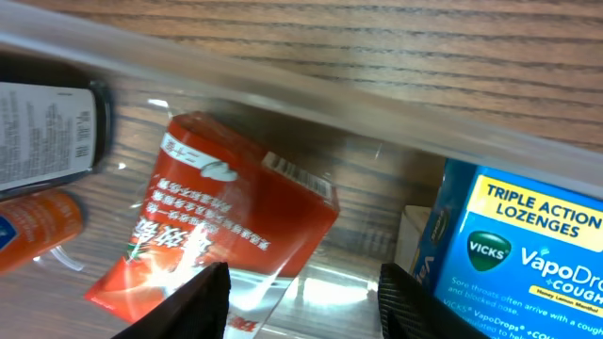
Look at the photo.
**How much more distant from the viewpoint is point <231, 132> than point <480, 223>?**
4.9 centimeters

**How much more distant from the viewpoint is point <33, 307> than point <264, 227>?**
5.9 centimeters

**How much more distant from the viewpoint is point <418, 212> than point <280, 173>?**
3.0 centimeters

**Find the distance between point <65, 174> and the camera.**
12.2 centimeters

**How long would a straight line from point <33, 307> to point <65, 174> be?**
10.5 centimeters

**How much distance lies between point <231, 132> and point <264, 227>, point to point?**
4.3 centimeters

